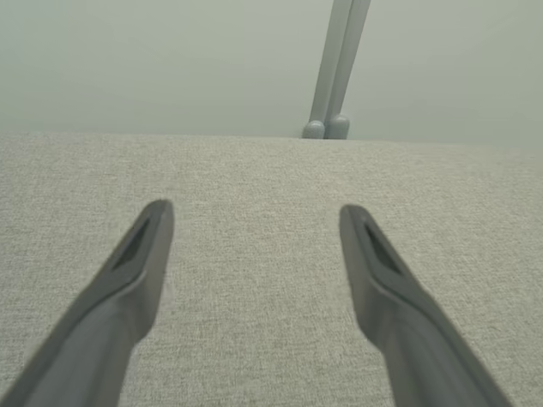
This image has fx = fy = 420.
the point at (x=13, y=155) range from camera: 32 centimetres
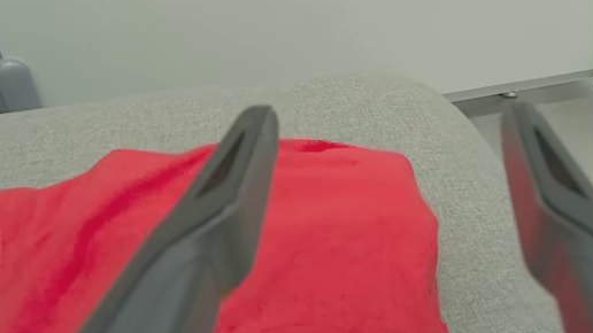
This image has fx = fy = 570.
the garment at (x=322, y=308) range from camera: 21 centimetres
